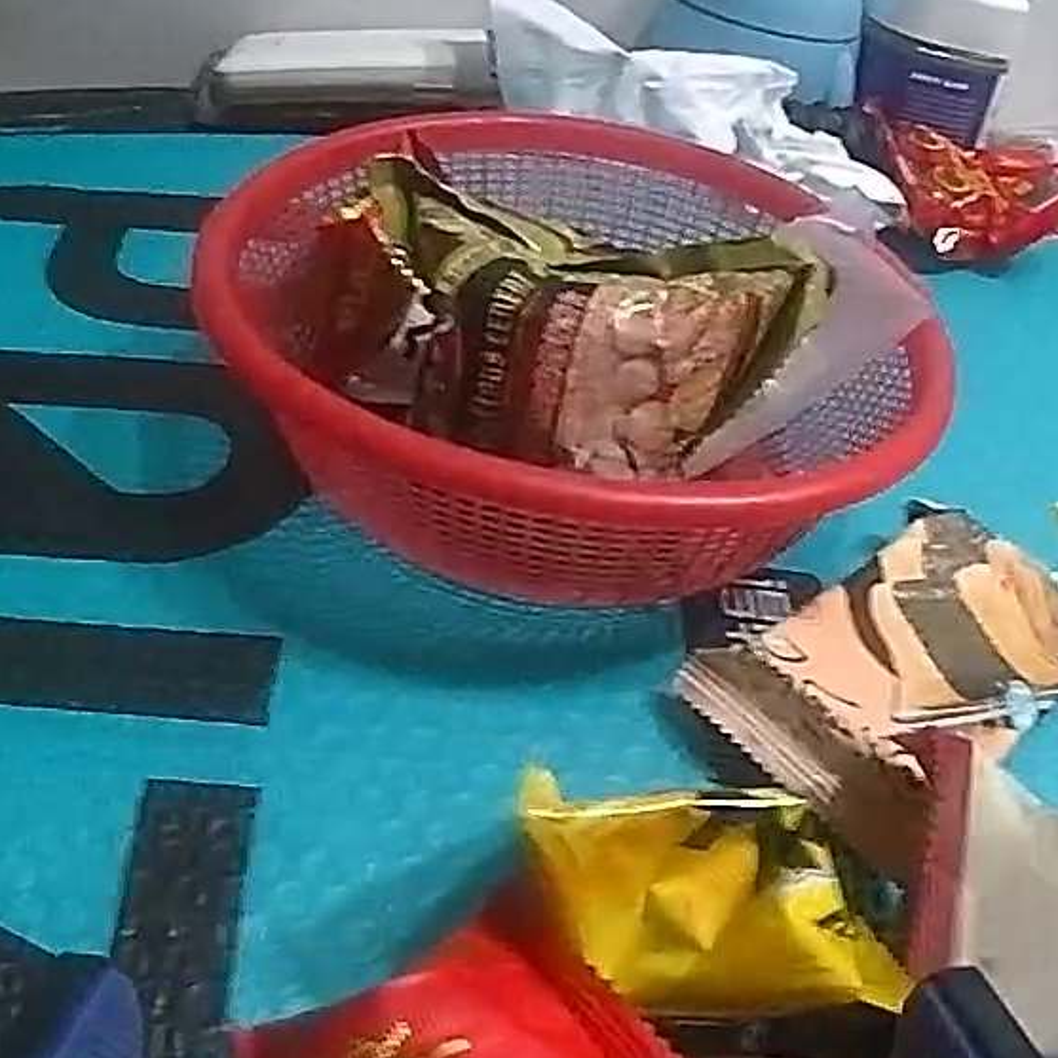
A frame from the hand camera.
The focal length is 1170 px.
**Question:** With only the camera's flash lighting them and equally reflective surfaces, which should I tell someone will look dimmer, the yellow packet located at <705, 899> or the jar?
**Answer:** the jar

**Question:** To carry the jar over to the yellow packet located at <705, 899>, should the arm head toward the right side of the frame?
**Answer:** no

**Question:** Drawing a vertical line through the jar, how many of the yellow packet located at <705, 899> and the jar lie strictly to its left in the picture: one or none?
**Answer:** one

**Question:** With focus locked on the biscuit pack, does the jar sit behind the focus or in front of the focus?
**Answer:** behind the focus

**Question:** Which half of the photo would a careless crop have to discard to lose the red wrapper, left or right?
**Answer:** right

**Question:** If a depth cutoff kept only the closer of the red wrapper and the yellow packet located at <705, 899>, would the red wrapper be kept?
**Answer:** no

